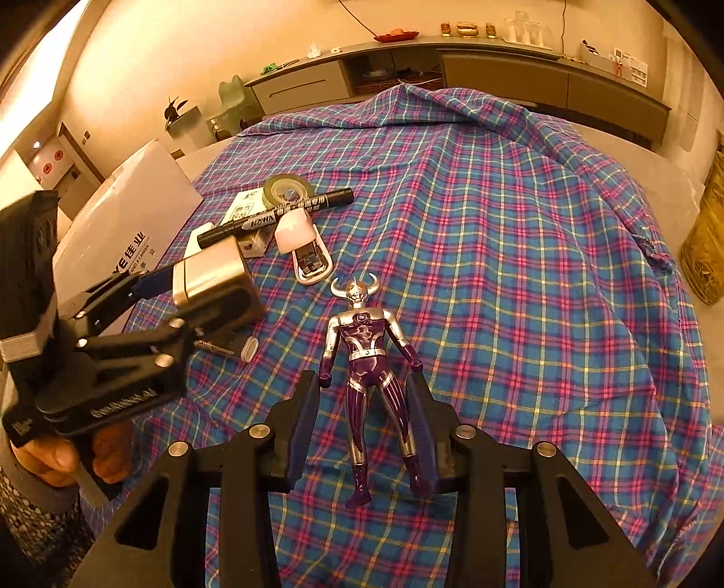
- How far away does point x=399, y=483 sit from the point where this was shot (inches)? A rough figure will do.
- approx. 5 in
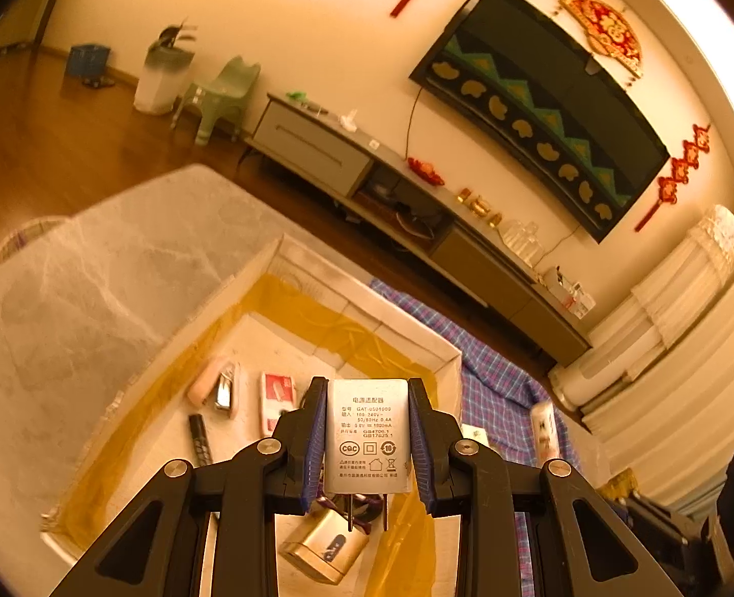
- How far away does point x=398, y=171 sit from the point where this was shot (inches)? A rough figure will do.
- approx. 54 in
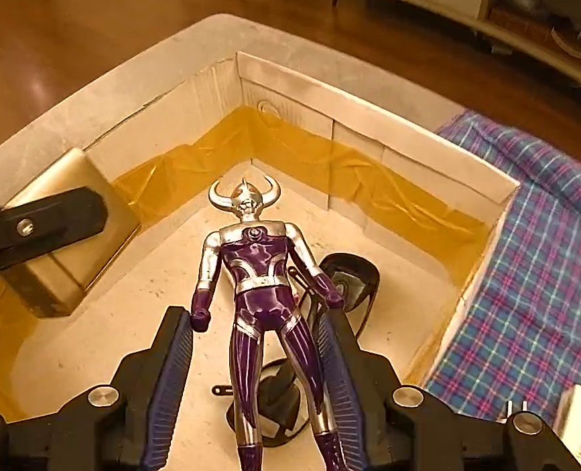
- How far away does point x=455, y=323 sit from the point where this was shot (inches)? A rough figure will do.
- approx. 6 in
